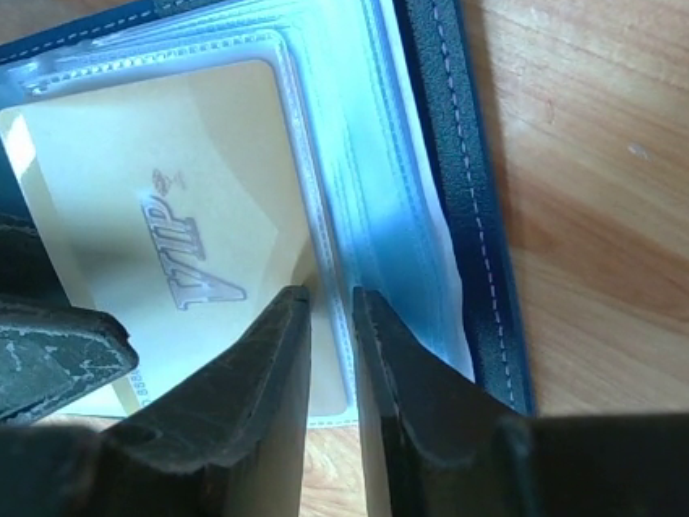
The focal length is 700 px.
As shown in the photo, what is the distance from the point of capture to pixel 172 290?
0.158 metres

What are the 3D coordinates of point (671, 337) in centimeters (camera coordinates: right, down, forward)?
(5.7, 1.4, 12.1)

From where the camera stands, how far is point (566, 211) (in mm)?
122

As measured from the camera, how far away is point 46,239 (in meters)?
0.157

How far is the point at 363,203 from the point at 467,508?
9.2cm

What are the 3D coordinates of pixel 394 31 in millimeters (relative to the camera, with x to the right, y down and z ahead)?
(9, -39, 118)

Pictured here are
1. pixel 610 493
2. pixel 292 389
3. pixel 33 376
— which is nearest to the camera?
pixel 610 493

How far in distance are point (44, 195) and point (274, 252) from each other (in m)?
0.054

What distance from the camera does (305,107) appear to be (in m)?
0.131

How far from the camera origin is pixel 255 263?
150mm

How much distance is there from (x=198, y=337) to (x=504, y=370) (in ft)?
0.228

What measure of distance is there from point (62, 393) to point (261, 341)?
0.062 meters

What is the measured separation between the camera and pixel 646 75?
0.105 metres

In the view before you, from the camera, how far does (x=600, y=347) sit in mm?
130

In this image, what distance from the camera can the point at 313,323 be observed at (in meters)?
0.153

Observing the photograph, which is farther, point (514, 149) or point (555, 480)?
point (514, 149)

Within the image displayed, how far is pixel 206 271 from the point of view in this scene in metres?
0.154

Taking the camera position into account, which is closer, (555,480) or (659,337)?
(555,480)

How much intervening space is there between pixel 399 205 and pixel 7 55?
93 millimetres

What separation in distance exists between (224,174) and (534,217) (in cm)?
6.2

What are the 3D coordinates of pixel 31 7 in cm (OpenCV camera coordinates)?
(-8.3, -6.7, 18.0)

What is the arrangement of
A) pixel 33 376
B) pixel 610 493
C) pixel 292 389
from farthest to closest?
1. pixel 33 376
2. pixel 292 389
3. pixel 610 493
